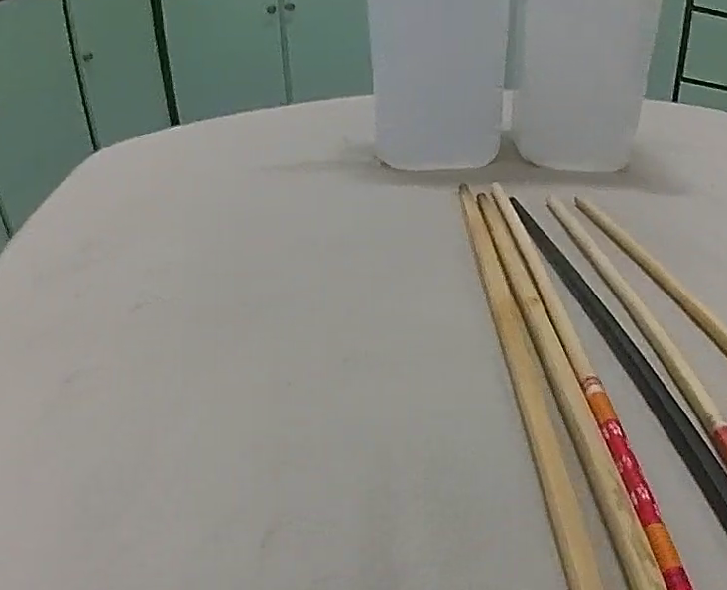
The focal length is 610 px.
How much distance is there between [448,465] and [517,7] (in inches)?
8.94

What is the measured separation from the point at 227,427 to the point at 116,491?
38 millimetres

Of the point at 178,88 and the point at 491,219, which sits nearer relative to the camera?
the point at 491,219

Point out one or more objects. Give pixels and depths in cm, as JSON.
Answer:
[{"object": "beige table", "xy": [174, 428], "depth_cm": 17.6}]

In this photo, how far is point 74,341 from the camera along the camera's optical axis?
226 millimetres

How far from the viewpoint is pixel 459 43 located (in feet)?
0.922

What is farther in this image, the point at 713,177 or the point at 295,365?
the point at 713,177

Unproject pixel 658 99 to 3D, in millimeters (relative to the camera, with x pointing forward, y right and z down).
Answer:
(1588, 815, -624)

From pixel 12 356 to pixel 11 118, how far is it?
58.07 inches

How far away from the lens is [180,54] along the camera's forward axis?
1.973 meters

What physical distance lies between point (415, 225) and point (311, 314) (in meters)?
0.075

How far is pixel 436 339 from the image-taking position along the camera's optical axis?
197 mm

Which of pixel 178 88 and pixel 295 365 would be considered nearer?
pixel 295 365

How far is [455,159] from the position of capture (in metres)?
0.318

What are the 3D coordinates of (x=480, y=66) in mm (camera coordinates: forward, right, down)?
(290, 53, -118)

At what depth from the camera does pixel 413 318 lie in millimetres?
208

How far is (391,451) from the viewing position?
0.158 m

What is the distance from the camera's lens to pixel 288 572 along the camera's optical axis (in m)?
0.130
